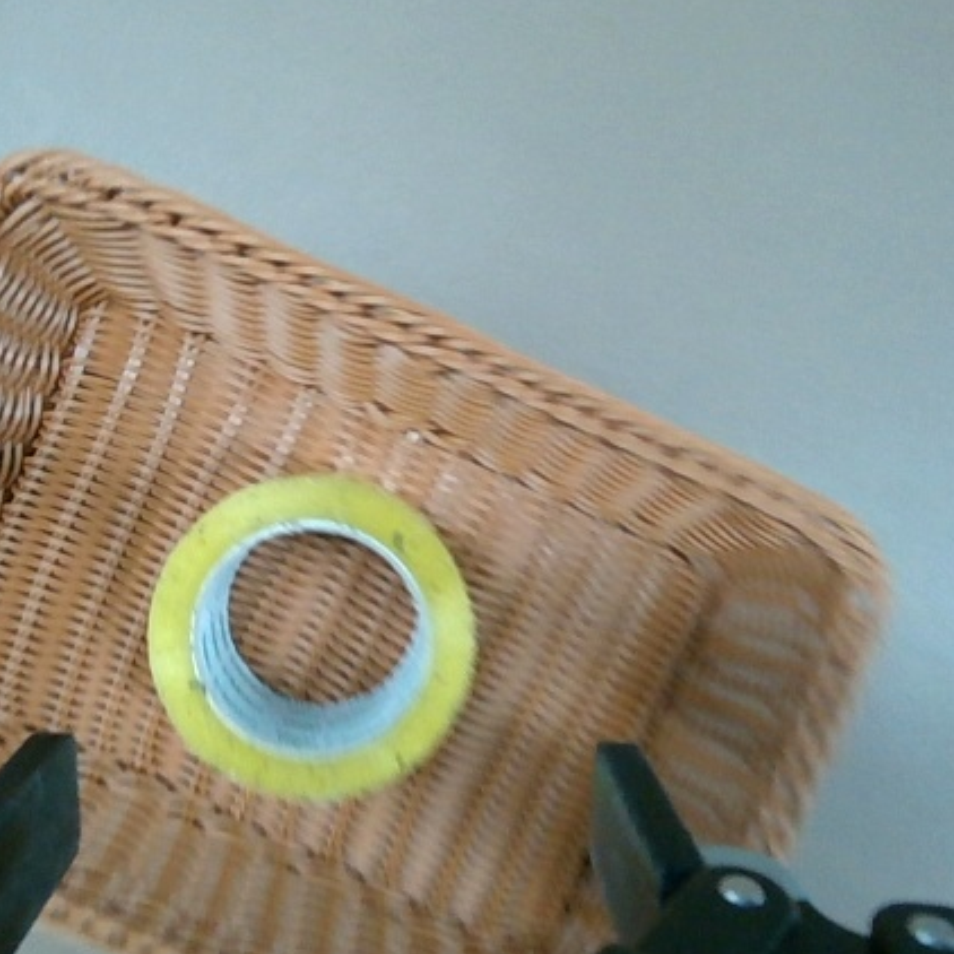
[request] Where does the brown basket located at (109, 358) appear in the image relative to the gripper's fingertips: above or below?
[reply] above
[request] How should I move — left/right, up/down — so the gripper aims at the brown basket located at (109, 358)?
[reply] 10.2 cm left, then 8.5 cm up
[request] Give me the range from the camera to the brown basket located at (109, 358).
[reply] about 34.9 cm
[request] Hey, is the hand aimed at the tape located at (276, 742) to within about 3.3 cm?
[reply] no
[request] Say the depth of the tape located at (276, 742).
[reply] about 31.1 cm
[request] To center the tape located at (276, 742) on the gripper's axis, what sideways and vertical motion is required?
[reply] 3.1 cm left, then 5.2 cm down
